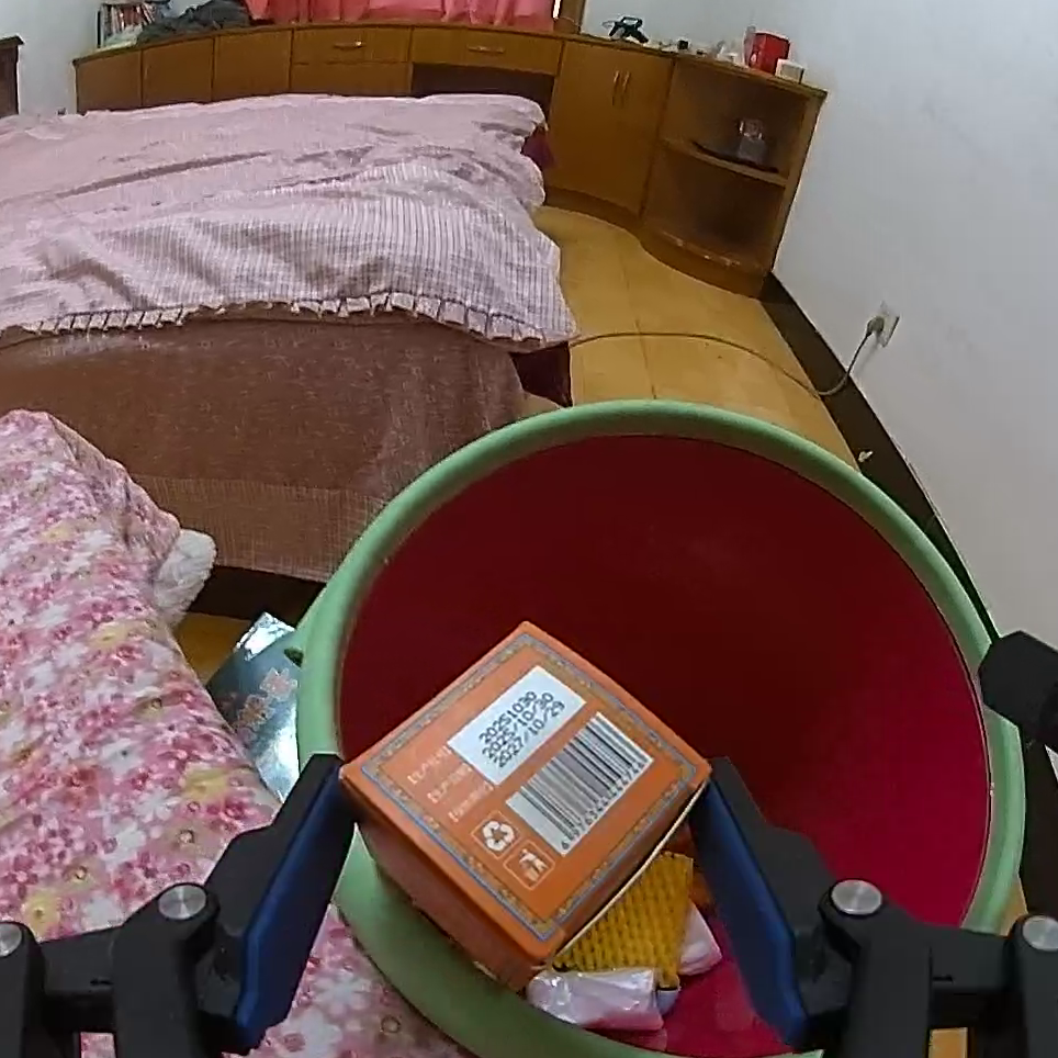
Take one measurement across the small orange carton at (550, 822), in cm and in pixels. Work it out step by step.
Actual span ≈ 4.2 cm
Edges: (429, 704), (621, 891)
Span in the image = √((621 - 429)² + (891 - 704)²) = 268 px
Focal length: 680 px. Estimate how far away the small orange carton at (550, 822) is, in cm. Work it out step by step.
Depth = focal length × actual span / span in the image = 680 × 4.2 / 268 = 10.7 cm
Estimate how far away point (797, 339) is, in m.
1.82
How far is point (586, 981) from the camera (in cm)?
30.3
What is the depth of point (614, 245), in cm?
225.7
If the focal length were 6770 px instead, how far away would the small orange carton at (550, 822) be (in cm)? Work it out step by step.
Depth = focal length × actual span / span in the image = 6770 × 4.2 / 268 = 106.1 cm
